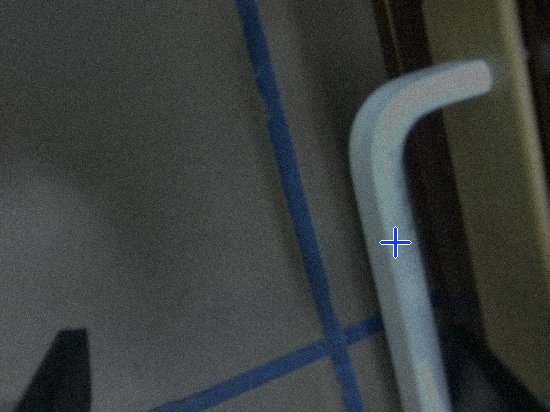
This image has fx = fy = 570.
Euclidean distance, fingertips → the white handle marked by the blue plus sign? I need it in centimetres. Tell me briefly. Roughly 6.1 cm.
